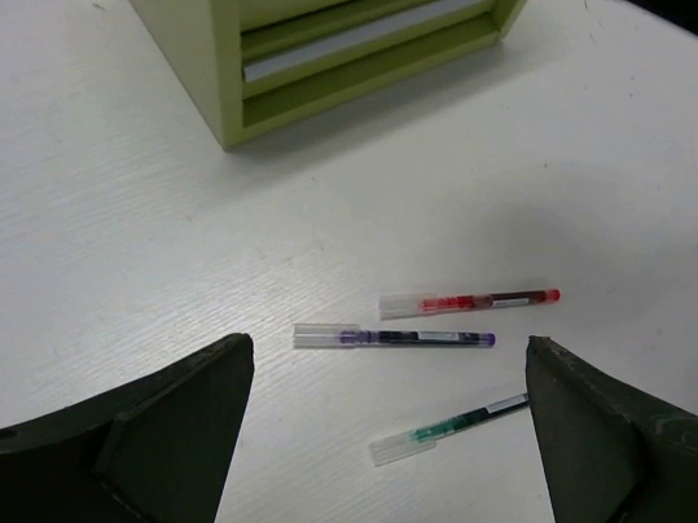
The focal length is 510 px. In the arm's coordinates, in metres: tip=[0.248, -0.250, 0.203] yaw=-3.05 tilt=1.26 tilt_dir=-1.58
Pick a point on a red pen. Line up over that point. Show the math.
Red pen: pixel (412, 304)
Spot straight below the gripper: (307, 416)
Offset right in the picture ≈ 0.069 m
Offset up in the picture ≈ 0.080 m
Picture right, in the arm's axes = (cos(yaw), sin(yaw)) = (cos(-3.05), sin(-3.05)) = (-0.996, -0.091)
Picture up, in the arm's axes = (-sin(yaw), cos(yaw)) = (0.091, -0.996)
Move = offset right × picture right + offset up × picture up = 0.069 × (-0.996, -0.091) + 0.080 × (0.091, -0.996) = (-0.061, -0.086) m
Target = tip + move = (0.248, -0.250) + (-0.061, -0.086) = (0.187, -0.336) m
Length of the move = √((-0.061)² + (-0.086)²) = 0.105 m
Lined up before moving (within 0.02 m)? 0.105 ≥ 0.02, so no
